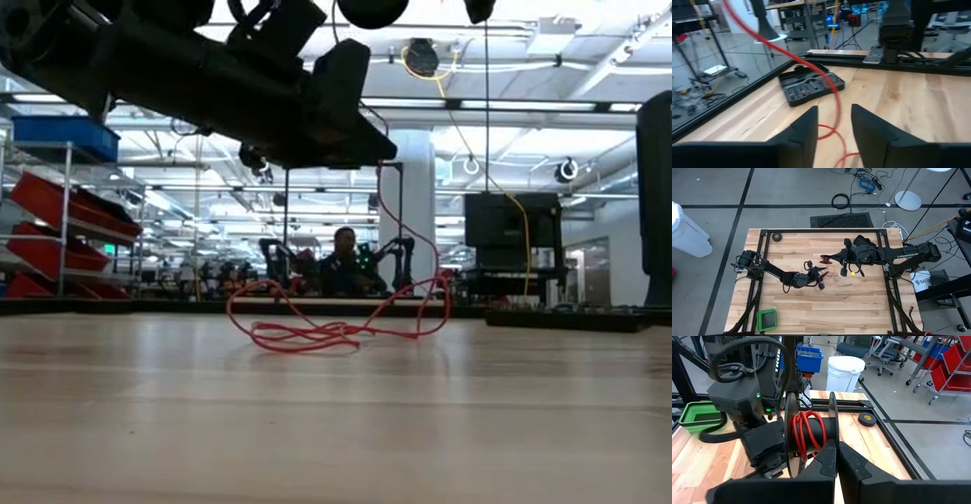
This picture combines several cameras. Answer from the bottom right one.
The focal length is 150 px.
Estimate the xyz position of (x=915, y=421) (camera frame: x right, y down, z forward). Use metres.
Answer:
(1.353, 0.005, 2.163)

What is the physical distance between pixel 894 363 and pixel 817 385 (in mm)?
2839

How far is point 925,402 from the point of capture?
8.749 ft

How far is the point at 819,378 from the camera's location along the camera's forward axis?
2664 mm

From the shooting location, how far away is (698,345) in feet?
6.69

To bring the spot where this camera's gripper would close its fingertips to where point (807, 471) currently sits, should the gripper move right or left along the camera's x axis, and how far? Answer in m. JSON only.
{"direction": "left", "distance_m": 0.017}

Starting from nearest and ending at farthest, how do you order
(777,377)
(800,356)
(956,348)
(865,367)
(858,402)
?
(777,377) → (858,402) → (800,356) → (956,348) → (865,367)

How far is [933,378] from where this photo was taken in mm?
2672

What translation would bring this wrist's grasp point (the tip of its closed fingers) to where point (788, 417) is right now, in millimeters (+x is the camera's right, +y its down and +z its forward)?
(-36, -21, 5)

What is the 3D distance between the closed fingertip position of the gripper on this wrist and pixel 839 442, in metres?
0.008

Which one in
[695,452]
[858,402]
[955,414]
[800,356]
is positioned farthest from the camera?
[955,414]

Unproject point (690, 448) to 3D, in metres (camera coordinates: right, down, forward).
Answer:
(-0.378, 0.080, 0.427)

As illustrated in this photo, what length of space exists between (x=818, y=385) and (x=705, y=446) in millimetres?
2128

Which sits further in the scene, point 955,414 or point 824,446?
point 955,414

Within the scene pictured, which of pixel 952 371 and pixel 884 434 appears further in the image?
pixel 952 371

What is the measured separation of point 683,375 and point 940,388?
10.343ft

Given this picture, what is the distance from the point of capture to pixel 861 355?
2.56 metres

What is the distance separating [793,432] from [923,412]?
2797 millimetres

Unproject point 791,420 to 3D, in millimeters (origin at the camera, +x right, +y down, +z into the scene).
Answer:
(-25, 0, 123)

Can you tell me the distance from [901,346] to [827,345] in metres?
1.83

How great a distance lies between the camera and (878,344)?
297.1cm

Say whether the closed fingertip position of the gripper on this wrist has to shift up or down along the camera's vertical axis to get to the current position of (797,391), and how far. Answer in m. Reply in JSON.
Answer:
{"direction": "up", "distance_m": 0.131}

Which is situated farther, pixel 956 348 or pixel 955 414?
pixel 955 414

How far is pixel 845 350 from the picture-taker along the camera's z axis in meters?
2.58

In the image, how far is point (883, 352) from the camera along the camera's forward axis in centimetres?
316.1

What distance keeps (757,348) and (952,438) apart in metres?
2.54

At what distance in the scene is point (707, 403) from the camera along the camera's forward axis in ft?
1.71
